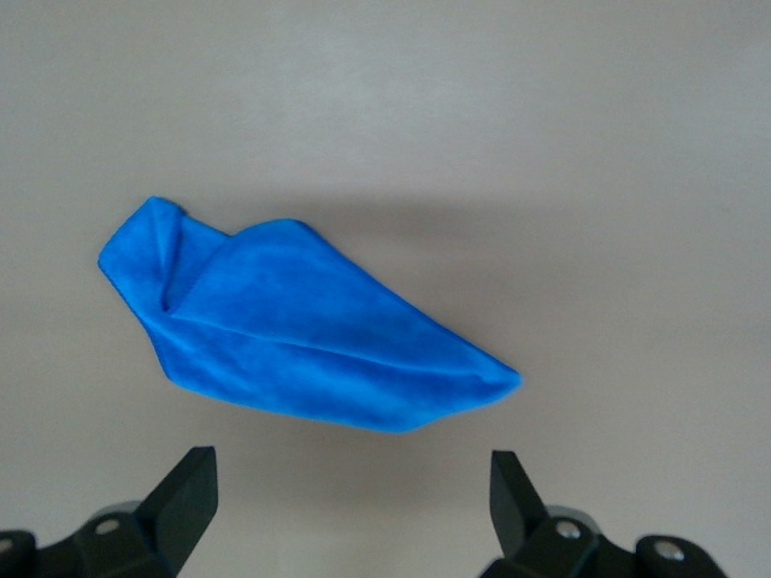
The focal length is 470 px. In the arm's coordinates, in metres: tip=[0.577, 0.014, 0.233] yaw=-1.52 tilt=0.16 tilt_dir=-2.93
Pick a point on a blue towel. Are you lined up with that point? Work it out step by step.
Blue towel: pixel (260, 319)
Where the gripper would land: (365, 286)
Error right in the image ≈ -0.087 m
Error up in the image ≈ -0.026 m
Image right, in the arm's axes = (cos(yaw), sin(yaw)) = (cos(-1.52), sin(-1.52)) = (0.051, -0.999)
Image up, in the arm's axes = (-sin(yaw), cos(yaw)) = (0.999, 0.051)
Move = error right × image right + error up × image up = -0.087 × (0.051, -0.999) + (-0.026) × (0.999, 0.051) = (-0.030, 0.086) m
Target = tip + move = (0.577, 0.014) + (-0.030, 0.086) = (0.547, 0.100) m
Distance to move = √((-0.030)² + 0.086²) = 0.091 m
Lined up (within 0.02 m)? 0.091 ≥ 0.02, so no
